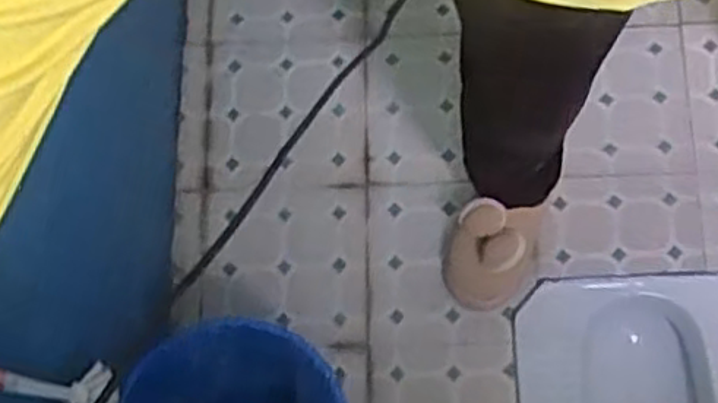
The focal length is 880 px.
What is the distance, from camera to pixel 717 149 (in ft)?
4.05

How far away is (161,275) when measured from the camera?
1260 millimetres

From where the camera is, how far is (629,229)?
47.93 inches

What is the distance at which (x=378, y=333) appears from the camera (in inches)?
47.84

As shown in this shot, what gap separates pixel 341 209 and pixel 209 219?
195 millimetres

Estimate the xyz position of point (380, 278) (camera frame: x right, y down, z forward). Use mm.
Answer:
(33, 109, 1236)

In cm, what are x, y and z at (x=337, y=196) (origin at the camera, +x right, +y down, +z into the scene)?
(-2.9, -0.5, 128.5)

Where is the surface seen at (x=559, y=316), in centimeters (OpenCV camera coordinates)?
(28.0, 15.9, 119.4)

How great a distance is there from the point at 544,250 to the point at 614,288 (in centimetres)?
11.1

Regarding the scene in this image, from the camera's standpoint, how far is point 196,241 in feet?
4.26

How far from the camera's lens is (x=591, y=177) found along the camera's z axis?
1.24m

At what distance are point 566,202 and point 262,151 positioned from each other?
454 millimetres

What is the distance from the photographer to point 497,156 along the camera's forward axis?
907 millimetres

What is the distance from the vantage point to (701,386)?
1.17 metres

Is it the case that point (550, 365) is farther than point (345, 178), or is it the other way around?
point (345, 178)

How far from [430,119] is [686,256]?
16.45 inches

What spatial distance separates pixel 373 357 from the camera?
3.957 ft

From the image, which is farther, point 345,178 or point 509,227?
point 345,178

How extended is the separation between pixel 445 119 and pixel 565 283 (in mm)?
299

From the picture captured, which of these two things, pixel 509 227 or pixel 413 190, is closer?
pixel 509 227

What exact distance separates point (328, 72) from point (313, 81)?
0.03 metres
